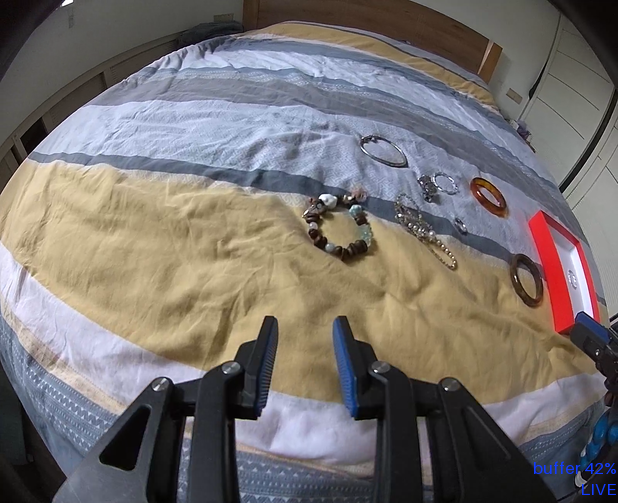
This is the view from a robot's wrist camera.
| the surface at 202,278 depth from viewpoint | 167 mm |
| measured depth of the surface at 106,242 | 167 mm |
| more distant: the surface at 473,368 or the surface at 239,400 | The surface at 473,368 |
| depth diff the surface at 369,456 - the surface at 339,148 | -154 mm |
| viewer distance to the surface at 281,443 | 117 mm |
